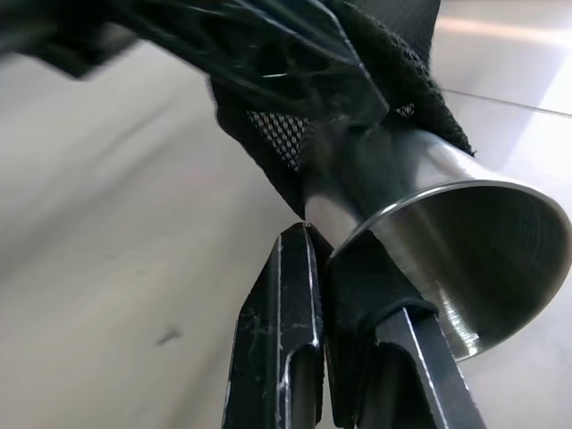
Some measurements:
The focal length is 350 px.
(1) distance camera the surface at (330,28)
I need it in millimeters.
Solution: 75mm
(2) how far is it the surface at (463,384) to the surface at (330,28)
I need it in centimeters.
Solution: 7.2cm
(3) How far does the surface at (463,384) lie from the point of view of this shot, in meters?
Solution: 0.055m
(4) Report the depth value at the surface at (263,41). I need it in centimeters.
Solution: 7.3cm
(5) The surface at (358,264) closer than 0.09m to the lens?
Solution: yes
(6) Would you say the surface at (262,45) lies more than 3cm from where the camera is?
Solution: yes
